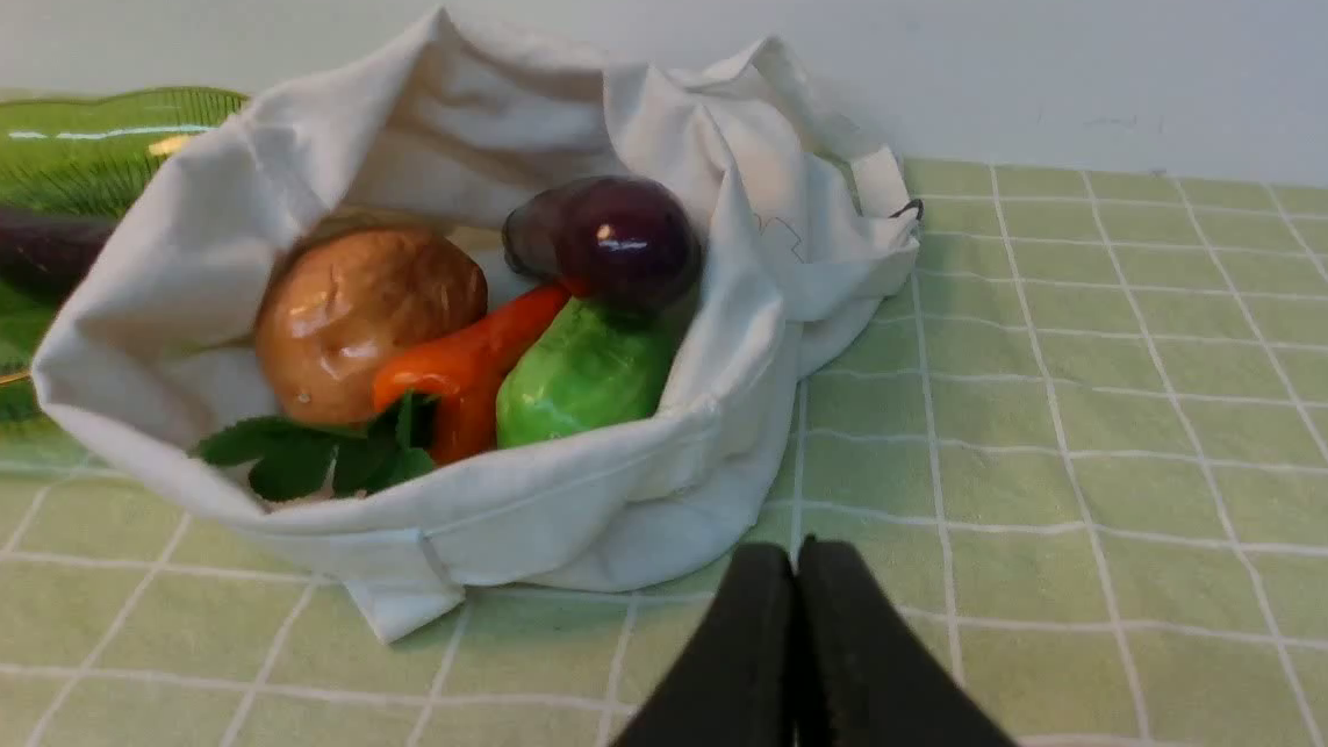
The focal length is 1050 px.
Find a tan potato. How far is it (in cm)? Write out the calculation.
Pixel: (380, 289)
Edge pixels: (274, 392), (443, 237)
Span in pixels = sqrt((443 - 274)**2 + (392 - 237)**2) = 229 px
Actual span ~ 8.0 cm
Distance = focal length * actual span / span in pixels = 1050 * 8.0 / 229 = 36.7 cm
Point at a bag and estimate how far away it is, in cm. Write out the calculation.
Pixel: (478, 115)
Edge pixels: (233, 116), (777, 468)
Span in pixels = sqrt((777 - 233)**2 + (468 - 116)**2) = 648 px
Actual span ~ 20.1 cm
Distance = focal length * actual span / span in pixels = 1050 * 20.1 / 648 = 32.6 cm
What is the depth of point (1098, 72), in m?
0.551
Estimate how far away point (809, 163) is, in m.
0.458
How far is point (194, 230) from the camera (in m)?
0.316
